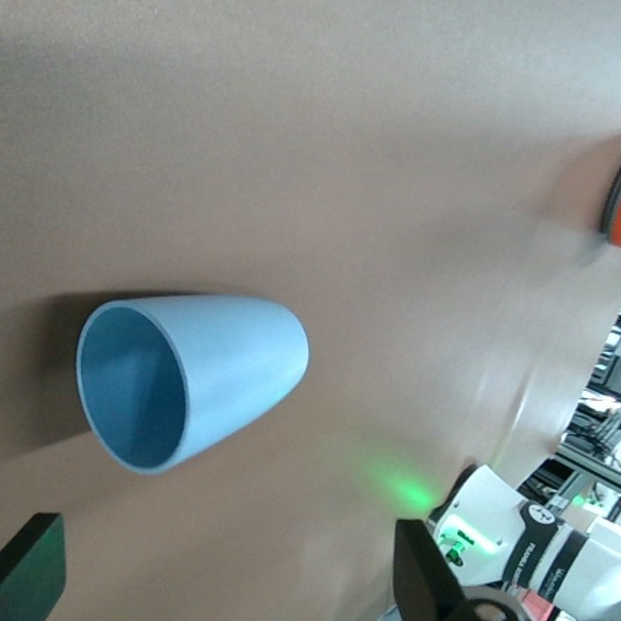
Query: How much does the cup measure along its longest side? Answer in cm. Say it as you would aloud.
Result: eleven centimetres
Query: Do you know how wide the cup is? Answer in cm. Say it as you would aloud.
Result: seven centimetres
